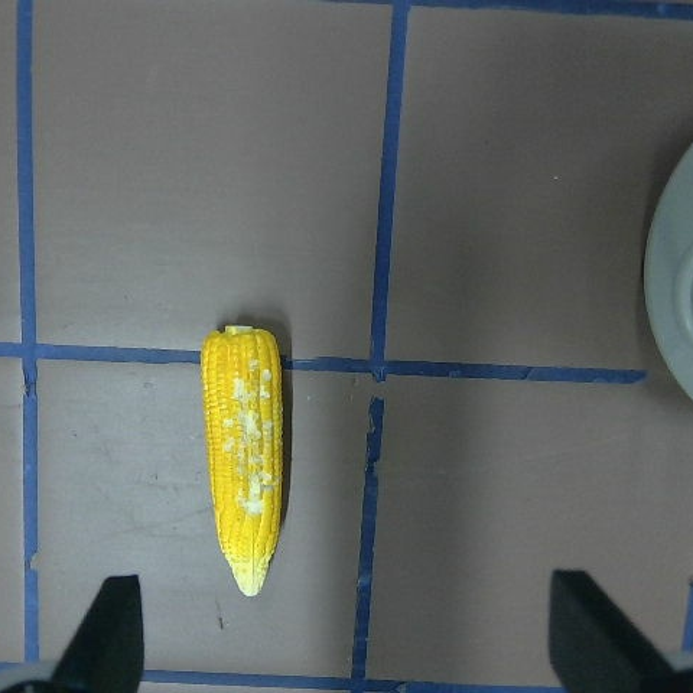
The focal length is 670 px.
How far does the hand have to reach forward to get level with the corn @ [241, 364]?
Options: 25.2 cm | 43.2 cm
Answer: 25.2 cm
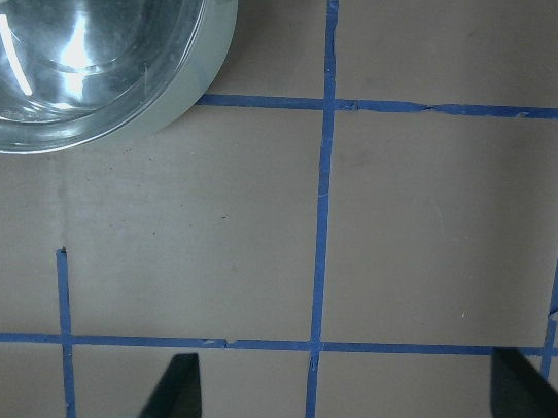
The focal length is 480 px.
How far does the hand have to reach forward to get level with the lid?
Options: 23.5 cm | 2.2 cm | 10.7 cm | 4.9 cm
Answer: 23.5 cm
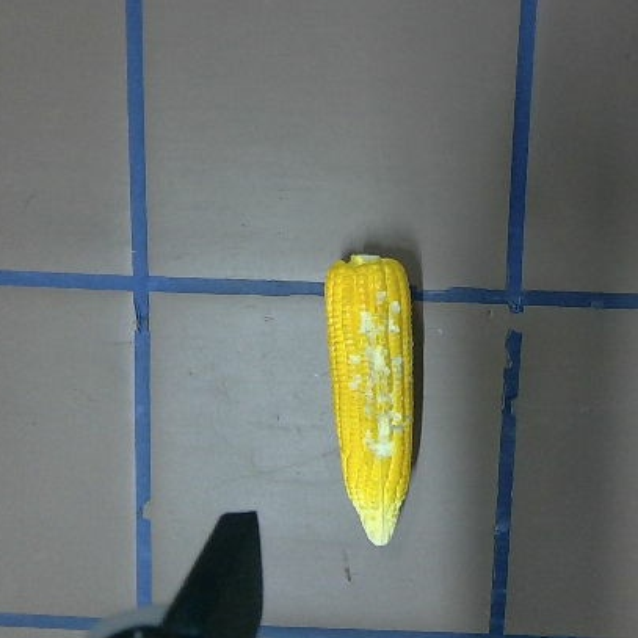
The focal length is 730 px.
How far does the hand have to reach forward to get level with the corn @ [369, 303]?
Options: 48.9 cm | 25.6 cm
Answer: 25.6 cm
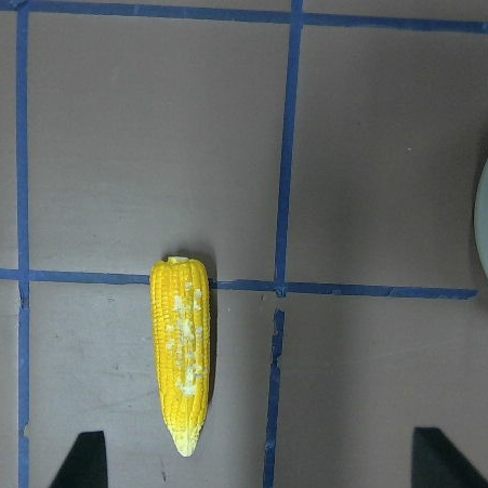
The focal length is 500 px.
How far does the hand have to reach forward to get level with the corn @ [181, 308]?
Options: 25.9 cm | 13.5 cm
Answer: 25.9 cm
